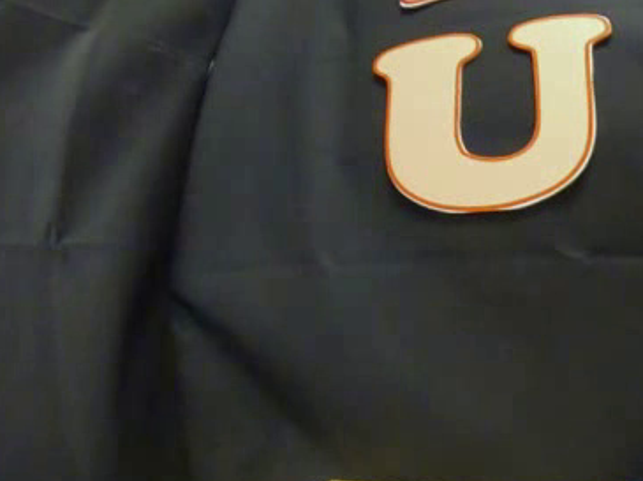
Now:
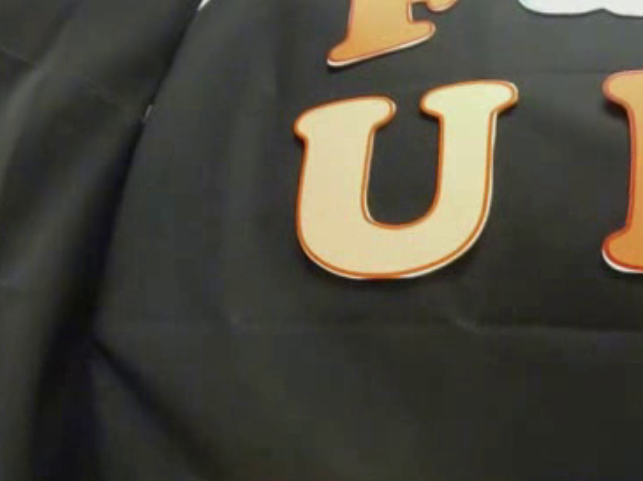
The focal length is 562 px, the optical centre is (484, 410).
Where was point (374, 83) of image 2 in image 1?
[453, 22]
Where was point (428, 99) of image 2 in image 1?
[516, 33]
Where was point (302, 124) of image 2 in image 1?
[381, 63]
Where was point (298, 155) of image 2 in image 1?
[381, 95]
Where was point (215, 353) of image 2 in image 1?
[309, 299]
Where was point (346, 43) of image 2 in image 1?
out of view
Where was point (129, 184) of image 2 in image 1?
[199, 136]
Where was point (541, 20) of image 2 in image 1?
out of view
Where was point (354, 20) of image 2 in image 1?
out of view
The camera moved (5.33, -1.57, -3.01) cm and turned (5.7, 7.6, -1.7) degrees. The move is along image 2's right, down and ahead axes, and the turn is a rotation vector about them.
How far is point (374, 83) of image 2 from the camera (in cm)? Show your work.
Match in image 1: (453, 22)
Lens distortion: too large to triangulate
Depth by eye ≈ 70.2 cm
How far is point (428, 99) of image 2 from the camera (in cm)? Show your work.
Match in image 1: (516, 33)
Lens distortion: too large to triangulate
Depth by eye ≈ 68.2 cm
